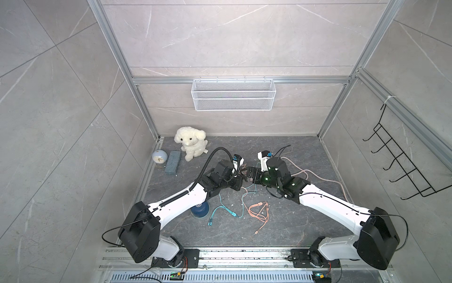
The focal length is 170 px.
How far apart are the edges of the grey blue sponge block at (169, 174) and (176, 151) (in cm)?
16.1
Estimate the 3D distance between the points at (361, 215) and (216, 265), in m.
0.597
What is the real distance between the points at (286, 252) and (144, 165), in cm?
96.4
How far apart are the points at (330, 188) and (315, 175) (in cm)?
10.2
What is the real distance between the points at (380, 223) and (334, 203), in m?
0.112
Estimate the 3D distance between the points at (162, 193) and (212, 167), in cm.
32.1
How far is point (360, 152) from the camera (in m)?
0.917
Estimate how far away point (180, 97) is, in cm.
103.2
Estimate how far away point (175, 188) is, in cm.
97.7
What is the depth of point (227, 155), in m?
0.706
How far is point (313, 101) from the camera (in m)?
1.057
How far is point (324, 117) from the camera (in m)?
1.152
